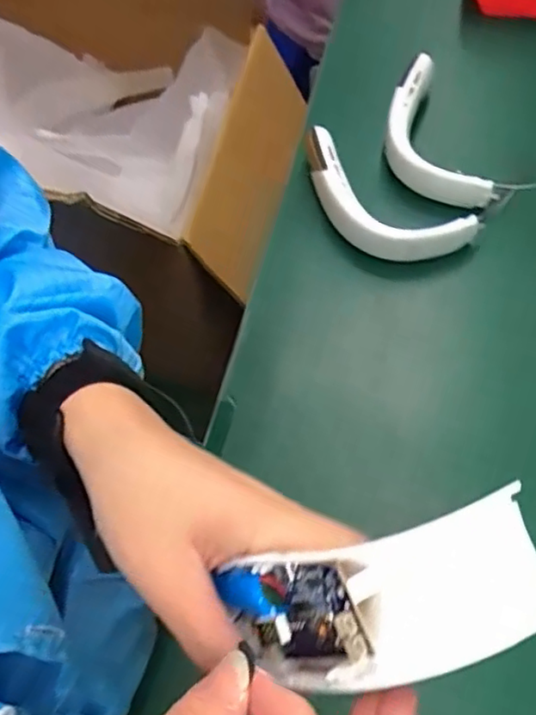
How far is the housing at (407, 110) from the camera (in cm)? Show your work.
Endpoints: (413, 61), (486, 207)
Real span ≈ 19.2 cm
Span in the image = √((486 - 413)² + (207 - 61)²) = 163 px
Focal length ≈ 610 px
Distance = focal length · real span / span in the image = 610 · 19.2 / 163 = 71.9 cm
